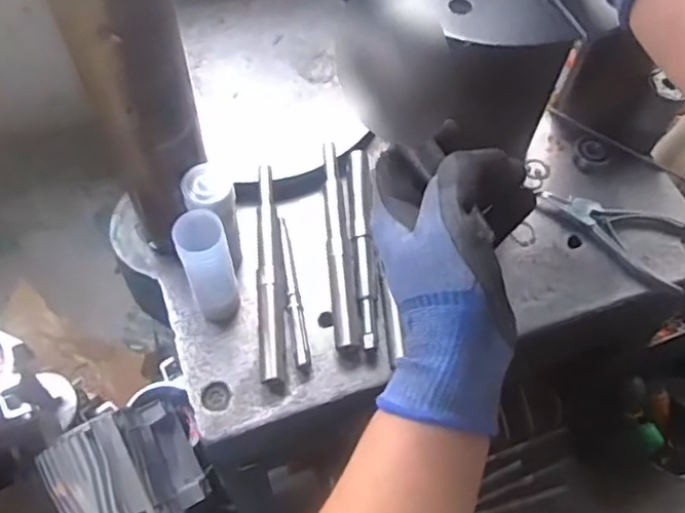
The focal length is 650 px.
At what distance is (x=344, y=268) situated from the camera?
1.673 feet

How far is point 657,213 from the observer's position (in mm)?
572

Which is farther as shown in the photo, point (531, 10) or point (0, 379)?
point (0, 379)

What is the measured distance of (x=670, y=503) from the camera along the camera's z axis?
0.862 meters

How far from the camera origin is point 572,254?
554 mm

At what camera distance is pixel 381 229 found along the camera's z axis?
37.2 cm

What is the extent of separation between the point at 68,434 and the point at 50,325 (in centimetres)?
31.8

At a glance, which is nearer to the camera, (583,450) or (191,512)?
(191,512)

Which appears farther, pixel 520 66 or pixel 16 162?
pixel 16 162

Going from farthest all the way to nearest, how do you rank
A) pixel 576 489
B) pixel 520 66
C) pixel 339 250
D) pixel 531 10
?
1. pixel 576 489
2. pixel 339 250
3. pixel 520 66
4. pixel 531 10

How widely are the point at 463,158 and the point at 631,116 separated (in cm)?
32.4

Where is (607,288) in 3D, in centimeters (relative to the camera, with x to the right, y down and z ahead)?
(21.9, 2.7, 54.0)

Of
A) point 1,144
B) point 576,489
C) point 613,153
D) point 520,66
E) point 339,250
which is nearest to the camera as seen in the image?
point 520,66

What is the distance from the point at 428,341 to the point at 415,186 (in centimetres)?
9.3

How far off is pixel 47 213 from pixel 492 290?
0.938 meters

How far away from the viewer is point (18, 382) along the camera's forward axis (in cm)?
65.3

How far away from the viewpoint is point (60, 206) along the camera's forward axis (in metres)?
1.085

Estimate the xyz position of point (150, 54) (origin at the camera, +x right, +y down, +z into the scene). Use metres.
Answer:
(-0.111, -0.117, 0.377)

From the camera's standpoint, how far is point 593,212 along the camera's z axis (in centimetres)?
56.0

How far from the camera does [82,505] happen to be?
64.7cm

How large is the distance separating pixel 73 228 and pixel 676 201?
0.906m

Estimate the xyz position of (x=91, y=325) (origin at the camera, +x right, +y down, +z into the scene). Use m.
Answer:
(-0.376, 0.104, 0.978)

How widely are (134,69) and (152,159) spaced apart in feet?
0.234
